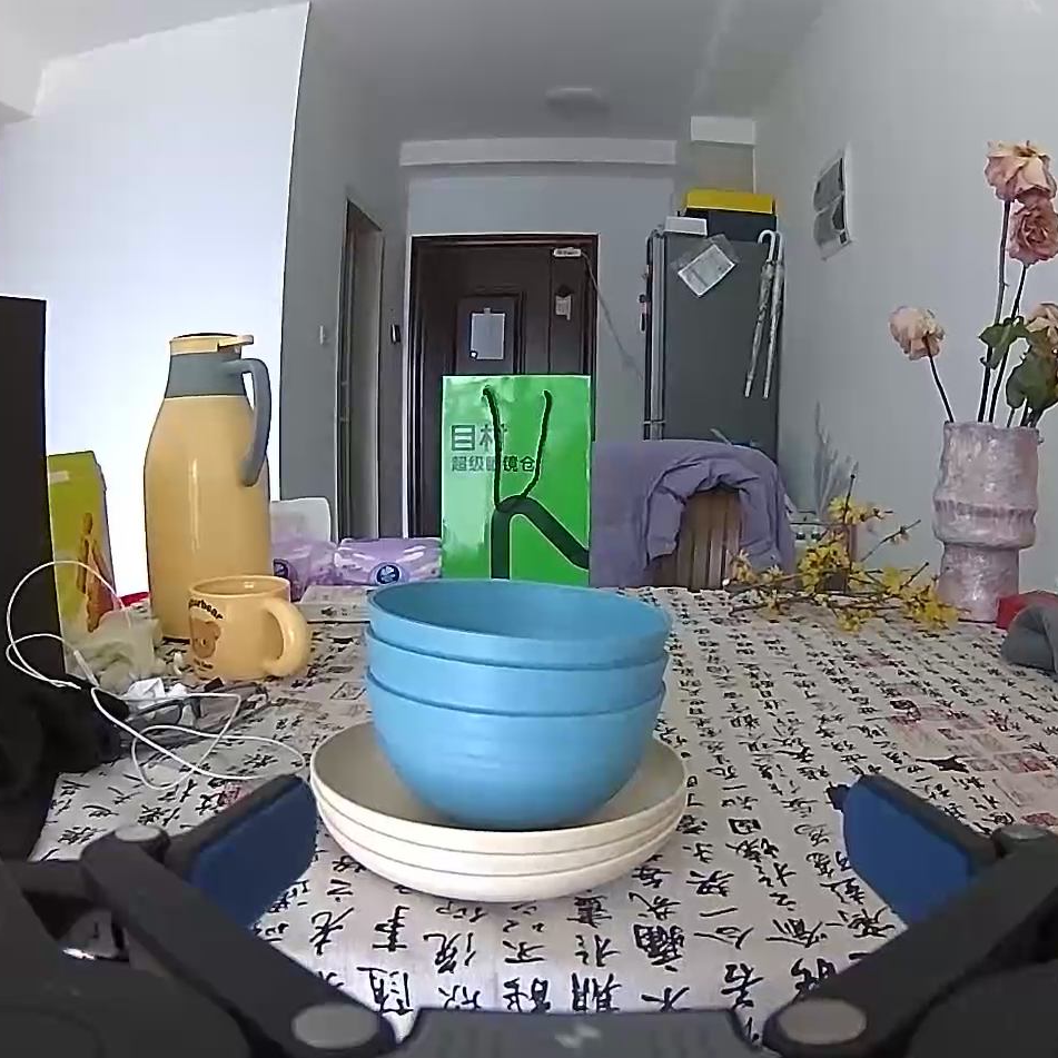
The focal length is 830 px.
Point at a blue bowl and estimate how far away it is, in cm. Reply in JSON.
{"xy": [514, 773], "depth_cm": 33.5}
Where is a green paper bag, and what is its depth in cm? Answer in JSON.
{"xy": [514, 432], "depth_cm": 89.1}
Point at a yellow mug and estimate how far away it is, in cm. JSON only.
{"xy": [248, 633], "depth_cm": 63.6}
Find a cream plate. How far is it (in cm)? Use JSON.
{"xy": [576, 879], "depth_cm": 33.6}
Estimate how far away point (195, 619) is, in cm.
63.8
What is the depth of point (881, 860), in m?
0.12
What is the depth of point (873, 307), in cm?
217.6
